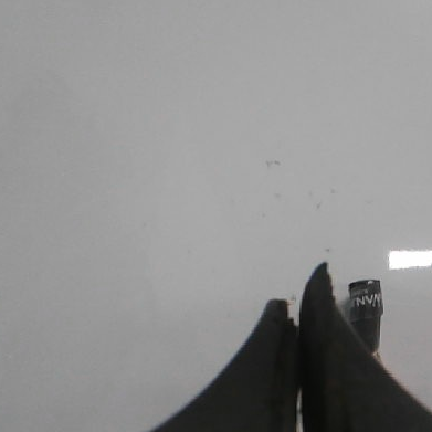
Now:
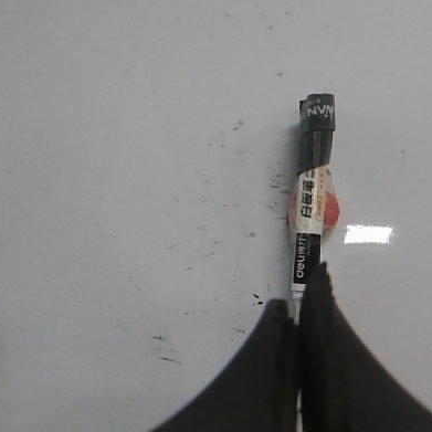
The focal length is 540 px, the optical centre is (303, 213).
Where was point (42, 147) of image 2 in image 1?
[114, 328]
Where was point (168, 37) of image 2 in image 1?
[224, 220]
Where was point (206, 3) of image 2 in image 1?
[257, 187]
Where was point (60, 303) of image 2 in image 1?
out of view
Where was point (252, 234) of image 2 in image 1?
hidden
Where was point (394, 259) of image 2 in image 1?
out of view
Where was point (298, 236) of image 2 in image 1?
hidden
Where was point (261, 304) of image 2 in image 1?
out of view
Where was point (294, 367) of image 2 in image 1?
on the gripper
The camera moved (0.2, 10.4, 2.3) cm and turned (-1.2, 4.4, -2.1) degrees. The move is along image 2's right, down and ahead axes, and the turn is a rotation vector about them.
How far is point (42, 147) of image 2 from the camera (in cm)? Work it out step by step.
In image 1: (114, 328)
Lens distortion: small
Corrected for the turn = (114, 328) rotated by (1.2, -4.4, 2.1) degrees = (63, 312)
Disparity in y = 312 - 147 = 165 px
Pixels from centre = 312 - 213 = 99 px
Depth = (focal length * move down - pixels from centre * move ahead) / disparity = (540 * 10.4 - 99 * 2.3) / 165 = (5616 - 227.7) / 165 = 5388.3 / 165 = 32.7 cm
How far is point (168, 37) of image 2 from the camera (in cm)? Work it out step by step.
In image 1: (224, 220)
Lens distortion: small
Corrected for the turn = (224, 220) rotated by (1.2, -4.4, 2.1) degrees = (181, 205)
Disparity in y = 205 - 37 = 168 px
Pixels from centre = 205 - 213 = -8 px
Depth = (focal length * move down - pixels from centre * move ahead) / disparity = (540 * 10.4 - (-8) * 2.3) / 168 = (5616 - (-18.4)) / 168 = 5634.4 / 168 = 33.5 cm
